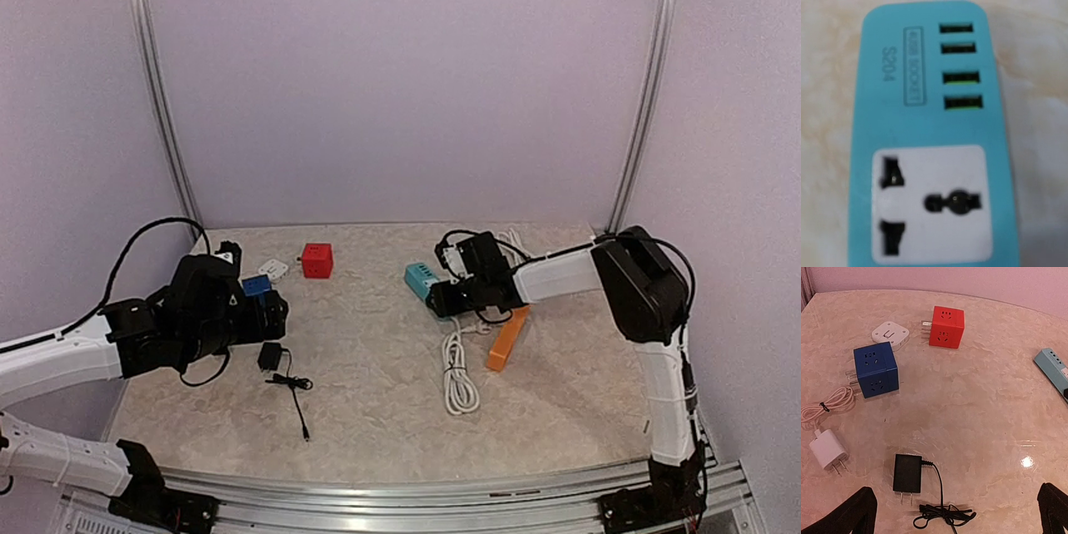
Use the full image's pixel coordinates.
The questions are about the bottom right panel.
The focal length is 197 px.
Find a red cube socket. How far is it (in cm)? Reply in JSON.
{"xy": [947, 327], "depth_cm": 33.0}
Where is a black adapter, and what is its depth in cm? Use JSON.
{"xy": [907, 472], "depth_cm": 23.0}
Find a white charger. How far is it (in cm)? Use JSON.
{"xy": [827, 450], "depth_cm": 21.7}
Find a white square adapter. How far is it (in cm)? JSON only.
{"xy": [890, 334], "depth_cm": 34.8}
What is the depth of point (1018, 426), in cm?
32.5
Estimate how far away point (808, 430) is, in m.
0.24
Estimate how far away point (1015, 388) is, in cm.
36.4
